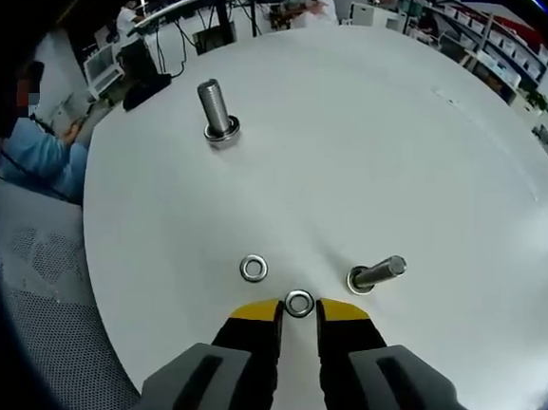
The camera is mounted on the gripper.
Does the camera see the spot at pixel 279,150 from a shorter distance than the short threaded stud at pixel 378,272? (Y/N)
N
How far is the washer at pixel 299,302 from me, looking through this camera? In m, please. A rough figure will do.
0.12 metres
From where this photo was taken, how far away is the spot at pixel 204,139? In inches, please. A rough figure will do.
8 inches
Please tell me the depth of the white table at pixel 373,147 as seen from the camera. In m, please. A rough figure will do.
0.18 metres
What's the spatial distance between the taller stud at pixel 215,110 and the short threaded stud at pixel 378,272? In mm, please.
171 millimetres
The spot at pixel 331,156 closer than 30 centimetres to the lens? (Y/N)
Y
